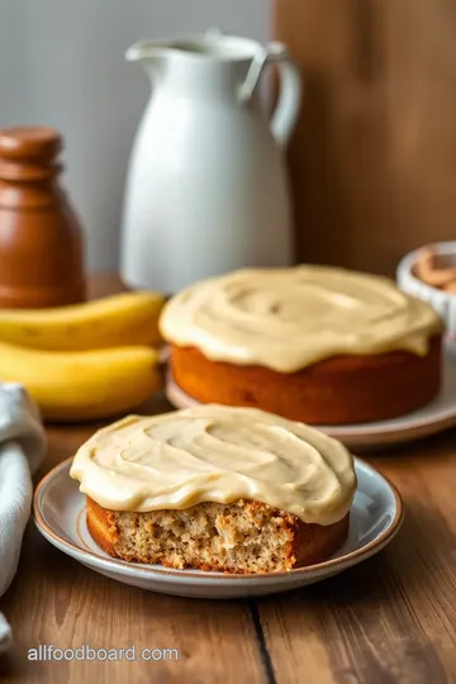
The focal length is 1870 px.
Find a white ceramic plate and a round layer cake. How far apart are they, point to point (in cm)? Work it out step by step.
White ceramic plate: pixel (215, 585), depth ≈ 106.9 cm
Round layer cake: pixel (217, 490), depth ≈ 109.0 cm
Offset across the image ≈ 5.3 cm
Depth offset = 109.0 - 106.9 = 2.1 cm
Total distance = √(offset across the image² + depth offset²) = √(5.3² + 2.1²) = 5.7 cm
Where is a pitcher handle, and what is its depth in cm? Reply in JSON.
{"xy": [285, 89], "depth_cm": 157.9}
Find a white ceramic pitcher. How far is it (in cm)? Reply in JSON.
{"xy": [207, 162], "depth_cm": 151.6}
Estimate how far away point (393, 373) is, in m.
1.301
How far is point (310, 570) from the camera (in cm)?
107.6
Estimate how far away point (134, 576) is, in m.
1.078
